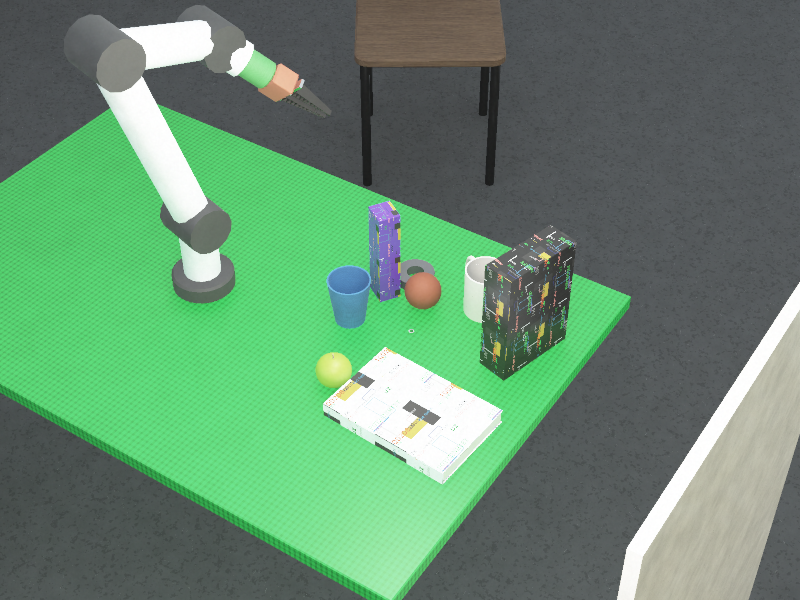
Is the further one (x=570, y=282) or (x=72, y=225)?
(x=72, y=225)

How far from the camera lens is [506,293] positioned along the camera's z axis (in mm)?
2077

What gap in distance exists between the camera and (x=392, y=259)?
2295 millimetres

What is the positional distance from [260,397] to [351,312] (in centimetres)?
22.4

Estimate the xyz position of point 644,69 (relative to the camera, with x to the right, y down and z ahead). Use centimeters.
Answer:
(85.3, -80.4, 452.6)

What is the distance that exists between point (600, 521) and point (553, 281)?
110.2 centimetres

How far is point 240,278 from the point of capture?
2.401 metres

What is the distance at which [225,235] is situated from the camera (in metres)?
2.289

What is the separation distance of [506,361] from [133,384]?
0.633 meters

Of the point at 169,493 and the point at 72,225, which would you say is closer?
the point at 72,225

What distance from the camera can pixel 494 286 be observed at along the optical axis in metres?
2.094

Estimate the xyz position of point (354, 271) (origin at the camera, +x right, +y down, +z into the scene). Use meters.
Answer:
(-0.080, -0.050, 2.290)

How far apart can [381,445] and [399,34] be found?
2010 millimetres

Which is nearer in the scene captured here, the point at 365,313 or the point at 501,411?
the point at 501,411

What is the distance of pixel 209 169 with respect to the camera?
264.9 centimetres

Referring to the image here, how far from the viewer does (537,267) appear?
2.086m

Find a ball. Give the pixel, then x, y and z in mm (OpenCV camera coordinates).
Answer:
[423, 290], at (42, -17, 2292)

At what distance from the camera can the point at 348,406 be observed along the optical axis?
6.973 ft
